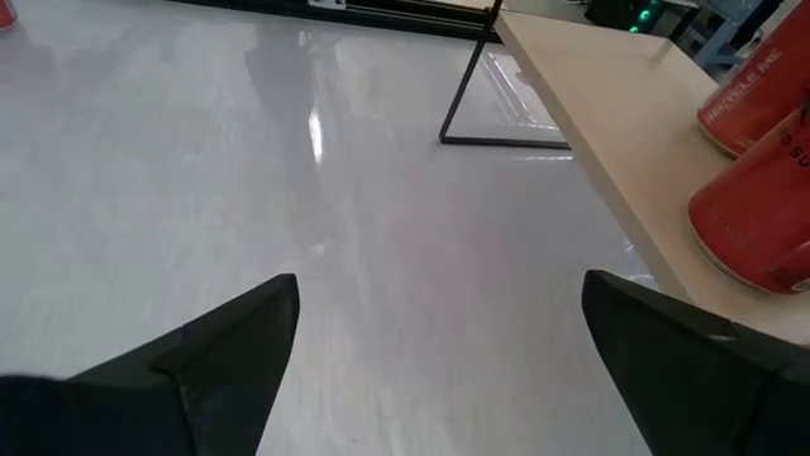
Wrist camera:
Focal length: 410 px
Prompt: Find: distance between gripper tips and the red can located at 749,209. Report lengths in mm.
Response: 173 mm away.

